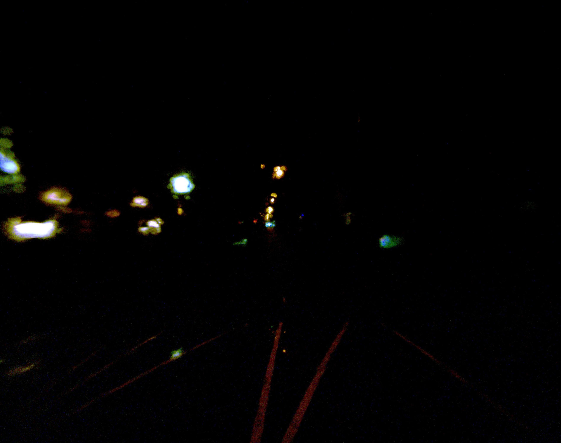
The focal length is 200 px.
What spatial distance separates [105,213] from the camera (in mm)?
8642

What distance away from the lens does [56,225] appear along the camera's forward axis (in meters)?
7.30

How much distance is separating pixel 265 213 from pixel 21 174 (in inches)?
2024

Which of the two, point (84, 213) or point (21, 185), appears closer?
point (21, 185)

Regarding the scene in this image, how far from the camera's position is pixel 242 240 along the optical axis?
13230mm

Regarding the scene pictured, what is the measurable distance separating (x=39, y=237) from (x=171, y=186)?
4.99 m

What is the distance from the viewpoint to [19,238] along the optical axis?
261 inches

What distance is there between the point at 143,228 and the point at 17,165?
168 inches

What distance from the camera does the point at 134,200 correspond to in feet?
29.1

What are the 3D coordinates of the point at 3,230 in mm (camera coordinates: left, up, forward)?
(9273, -220, 6560)

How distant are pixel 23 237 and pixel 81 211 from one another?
180cm

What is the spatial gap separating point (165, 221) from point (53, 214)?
3761mm

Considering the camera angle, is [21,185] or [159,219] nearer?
[21,185]

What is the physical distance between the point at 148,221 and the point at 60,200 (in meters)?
2.89

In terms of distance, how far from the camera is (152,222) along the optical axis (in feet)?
31.2

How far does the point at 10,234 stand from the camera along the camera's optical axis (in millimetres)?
6604

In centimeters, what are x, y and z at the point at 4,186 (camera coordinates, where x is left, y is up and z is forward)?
(912, 123, 648)

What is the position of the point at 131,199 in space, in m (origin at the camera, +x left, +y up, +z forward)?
(6.83, 1.10, 8.93)

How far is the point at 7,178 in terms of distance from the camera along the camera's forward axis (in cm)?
655

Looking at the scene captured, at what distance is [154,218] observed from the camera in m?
9.55
